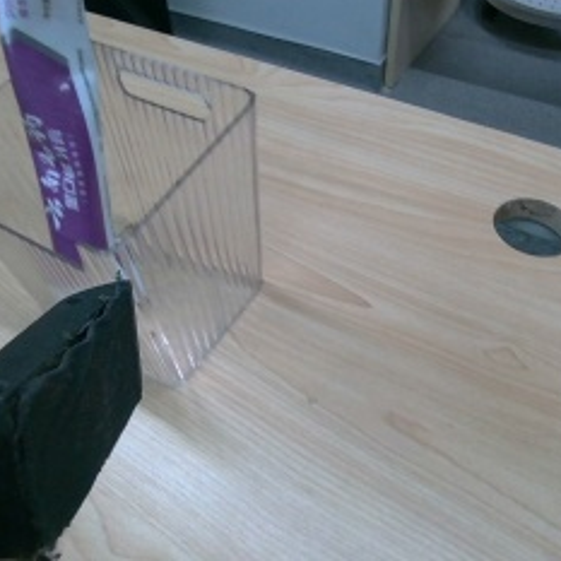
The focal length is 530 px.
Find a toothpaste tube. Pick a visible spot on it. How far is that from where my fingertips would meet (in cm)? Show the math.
Where the fingertips would meet: at (353, 302), depth ~ 11.2 cm
Toothpaste tube: at (37, 8), depth ~ 21.2 cm
Ahead = object depth - fingertip depth = 21.2 - 11.2 = 10.0 cm
Right of the fingertips ~ -12.1 cm
Down from the fingertips ~ -11.4 cm
Total distance = sqrt(ahead**2 + right**2 + down**2) = sqrt(10.0**2 + (-12.1)**2 + (-11.4)**2) = 19.4 cm
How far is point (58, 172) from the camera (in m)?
0.237
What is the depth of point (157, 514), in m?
0.218
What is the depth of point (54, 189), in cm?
23.9
